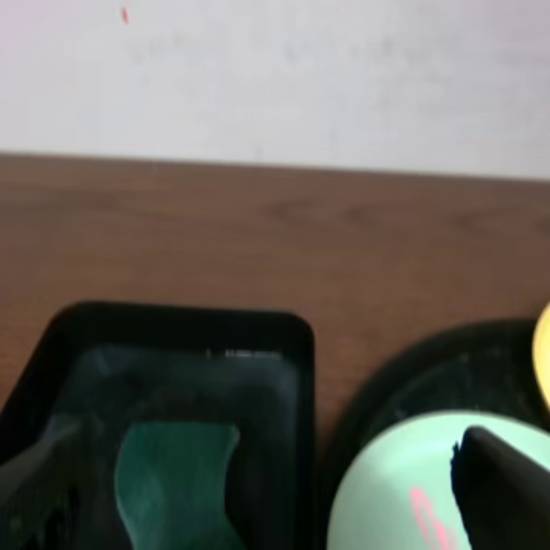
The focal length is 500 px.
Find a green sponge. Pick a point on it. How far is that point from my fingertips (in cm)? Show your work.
Where the fingertips would meet: pixel (271, 451), depth ≈ 9.5 cm
Green sponge: pixel (174, 452), depth ≈ 28.3 cm
Forward = object depth - fingertip depth = 28.3 - 9.5 = 18.8 cm
Right of the fingertips ≈ -5.7 cm
Down from the fingertips ≈ 6.7 cm
Distance = √(forward² + right² + down²) = √(18.8² + (-5.7)² + 6.7²) = 20.8 cm
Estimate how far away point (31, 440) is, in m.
0.318
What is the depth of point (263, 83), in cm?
53.8
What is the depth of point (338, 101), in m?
0.549
